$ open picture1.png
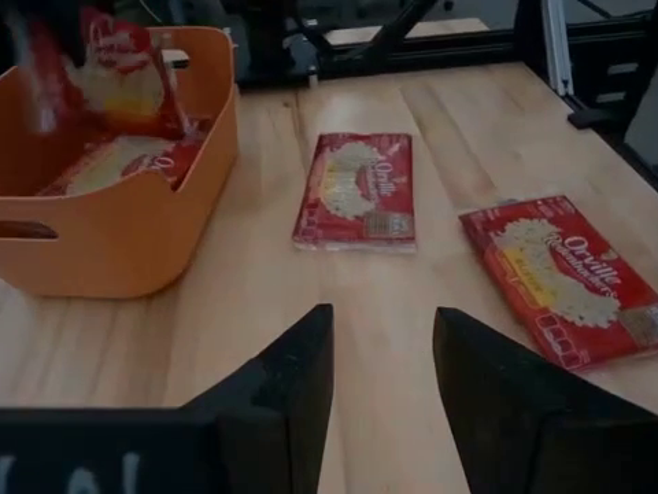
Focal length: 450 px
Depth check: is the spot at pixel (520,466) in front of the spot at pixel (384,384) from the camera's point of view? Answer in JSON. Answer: {"estimate": true}
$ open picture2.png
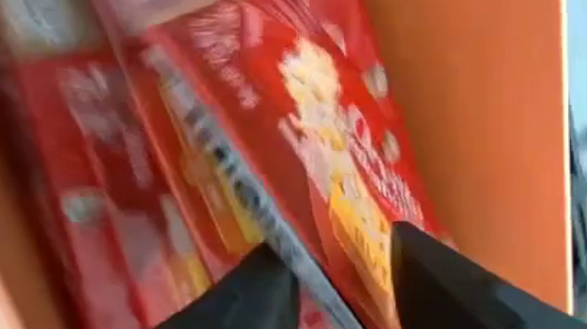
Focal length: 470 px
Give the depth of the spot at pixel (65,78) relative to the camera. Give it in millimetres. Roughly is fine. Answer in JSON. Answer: {"estimate_mm": 140}
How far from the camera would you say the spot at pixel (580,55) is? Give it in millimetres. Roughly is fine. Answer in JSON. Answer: {"estimate_mm": 1756}
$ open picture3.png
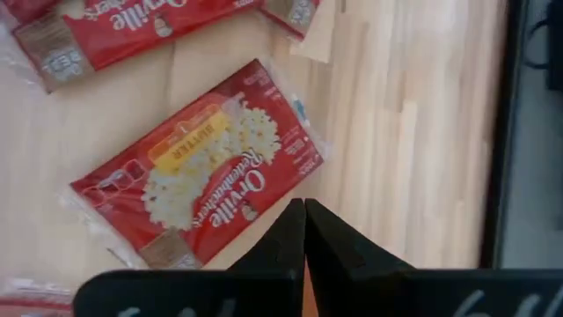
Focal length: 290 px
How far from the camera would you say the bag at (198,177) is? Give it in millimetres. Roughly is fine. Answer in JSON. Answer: {"estimate_mm": 208}
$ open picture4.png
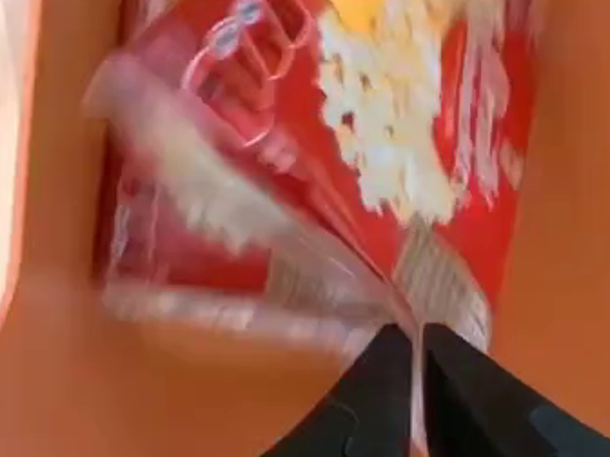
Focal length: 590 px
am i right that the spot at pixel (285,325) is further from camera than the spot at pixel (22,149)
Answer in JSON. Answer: {"estimate": true}
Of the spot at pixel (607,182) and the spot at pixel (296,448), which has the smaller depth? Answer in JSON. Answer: {"estimate": "spot at pixel (296,448)"}
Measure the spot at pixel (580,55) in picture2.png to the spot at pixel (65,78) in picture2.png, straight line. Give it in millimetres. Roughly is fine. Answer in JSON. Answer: {"estimate_mm": 2042}
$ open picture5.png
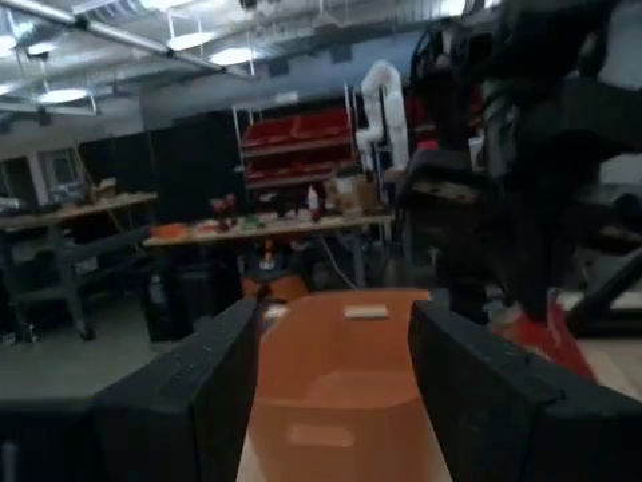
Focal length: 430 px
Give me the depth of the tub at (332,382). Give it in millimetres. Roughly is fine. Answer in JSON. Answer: {"estimate_mm": 563}
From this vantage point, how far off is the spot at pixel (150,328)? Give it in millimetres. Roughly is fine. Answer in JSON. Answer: {"estimate_mm": 3055}
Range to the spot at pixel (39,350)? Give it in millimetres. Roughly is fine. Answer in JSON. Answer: {"estimate_mm": 3099}
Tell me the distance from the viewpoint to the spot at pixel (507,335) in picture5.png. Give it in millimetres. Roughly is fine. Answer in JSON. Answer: {"estimate_mm": 282}
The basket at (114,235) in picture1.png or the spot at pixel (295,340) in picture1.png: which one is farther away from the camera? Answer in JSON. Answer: {"estimate": "basket at (114,235) in picture1.png"}
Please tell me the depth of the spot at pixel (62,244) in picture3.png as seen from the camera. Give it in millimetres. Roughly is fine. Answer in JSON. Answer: {"estimate_mm": 187}
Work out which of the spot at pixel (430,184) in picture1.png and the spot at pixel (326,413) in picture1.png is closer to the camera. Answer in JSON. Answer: {"estimate": "spot at pixel (326,413) in picture1.png"}
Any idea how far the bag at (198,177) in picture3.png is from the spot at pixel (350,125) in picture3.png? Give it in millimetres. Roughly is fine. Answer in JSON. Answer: {"estimate_mm": 152}
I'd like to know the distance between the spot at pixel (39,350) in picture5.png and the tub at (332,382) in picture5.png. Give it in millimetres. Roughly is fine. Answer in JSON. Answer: {"estimate_mm": 3357}
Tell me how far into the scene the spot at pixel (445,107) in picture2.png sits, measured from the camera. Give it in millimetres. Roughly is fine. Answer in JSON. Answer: {"estimate_mm": 189}
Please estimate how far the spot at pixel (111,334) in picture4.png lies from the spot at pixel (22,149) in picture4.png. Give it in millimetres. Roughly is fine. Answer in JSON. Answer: {"estimate_mm": 83}
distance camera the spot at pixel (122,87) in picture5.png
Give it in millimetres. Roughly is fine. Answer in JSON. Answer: {"estimate_mm": 4767}
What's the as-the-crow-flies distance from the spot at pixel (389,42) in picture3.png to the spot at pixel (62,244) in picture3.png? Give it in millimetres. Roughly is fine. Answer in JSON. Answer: {"estimate_mm": 328}
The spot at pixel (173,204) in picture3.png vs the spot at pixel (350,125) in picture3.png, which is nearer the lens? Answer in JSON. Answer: {"estimate": "spot at pixel (173,204) in picture3.png"}
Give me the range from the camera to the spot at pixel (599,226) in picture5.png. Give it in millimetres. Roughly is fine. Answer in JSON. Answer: {"estimate_mm": 295}
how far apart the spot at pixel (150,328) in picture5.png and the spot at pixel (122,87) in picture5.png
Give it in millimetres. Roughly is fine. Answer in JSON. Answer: {"estimate_mm": 3081}
